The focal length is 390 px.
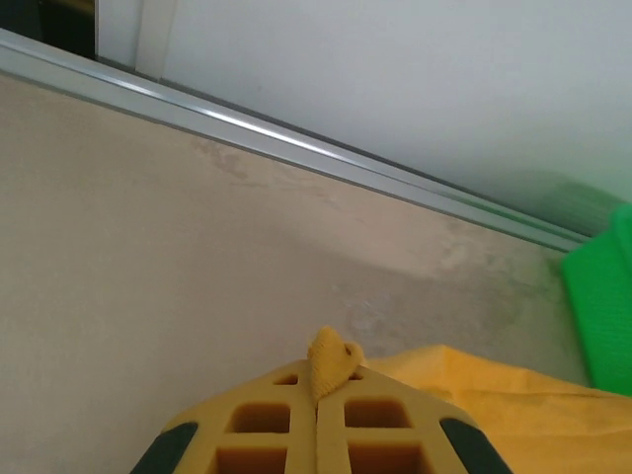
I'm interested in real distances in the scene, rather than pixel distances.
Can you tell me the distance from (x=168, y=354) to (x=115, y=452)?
0.063 metres

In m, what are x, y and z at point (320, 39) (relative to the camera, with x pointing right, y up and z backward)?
(0.008, 0.187, -0.366)

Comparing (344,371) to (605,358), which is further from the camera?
(605,358)

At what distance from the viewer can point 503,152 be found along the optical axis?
50.0 centimetres

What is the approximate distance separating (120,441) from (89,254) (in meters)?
0.123

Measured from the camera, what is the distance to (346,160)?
423 millimetres

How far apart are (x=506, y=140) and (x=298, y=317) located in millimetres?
354

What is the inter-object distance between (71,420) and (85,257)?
0.335 ft

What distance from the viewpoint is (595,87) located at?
401mm

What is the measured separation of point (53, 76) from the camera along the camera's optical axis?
0.303 metres

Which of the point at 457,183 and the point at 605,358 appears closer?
the point at 605,358

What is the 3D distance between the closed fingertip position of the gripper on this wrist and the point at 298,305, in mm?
231

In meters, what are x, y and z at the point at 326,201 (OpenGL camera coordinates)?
(0.014, 0.032, -0.381)

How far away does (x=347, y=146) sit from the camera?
0.499 metres

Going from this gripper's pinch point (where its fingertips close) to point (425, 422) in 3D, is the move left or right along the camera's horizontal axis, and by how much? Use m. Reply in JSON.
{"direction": "right", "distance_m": 0.018}

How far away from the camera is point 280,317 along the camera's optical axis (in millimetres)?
311

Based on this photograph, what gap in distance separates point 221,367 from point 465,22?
0.358 m

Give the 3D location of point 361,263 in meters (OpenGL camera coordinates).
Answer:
(0.048, -0.028, -0.372)

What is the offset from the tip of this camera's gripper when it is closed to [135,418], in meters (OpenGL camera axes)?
(-0.112, -0.081, -0.146)

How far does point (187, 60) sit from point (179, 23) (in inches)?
1.63

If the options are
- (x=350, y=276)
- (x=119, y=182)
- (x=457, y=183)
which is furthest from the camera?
(x=457, y=183)

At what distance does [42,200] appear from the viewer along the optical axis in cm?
26.3

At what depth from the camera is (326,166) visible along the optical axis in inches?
15.83

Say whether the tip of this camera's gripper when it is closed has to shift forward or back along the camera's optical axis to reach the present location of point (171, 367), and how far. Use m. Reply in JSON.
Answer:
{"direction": "forward", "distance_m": 0.166}

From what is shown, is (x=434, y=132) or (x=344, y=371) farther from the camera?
(x=434, y=132)

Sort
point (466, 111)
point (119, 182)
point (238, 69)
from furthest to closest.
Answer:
1. point (466, 111)
2. point (238, 69)
3. point (119, 182)

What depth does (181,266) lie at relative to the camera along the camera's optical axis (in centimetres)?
29.0
